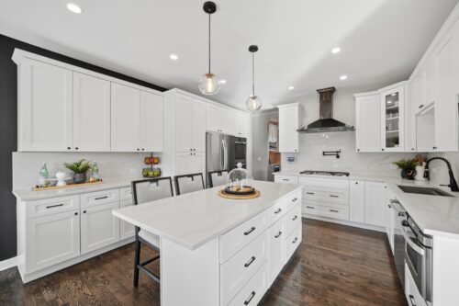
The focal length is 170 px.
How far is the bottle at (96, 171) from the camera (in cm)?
264.5
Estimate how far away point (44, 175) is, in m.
2.15
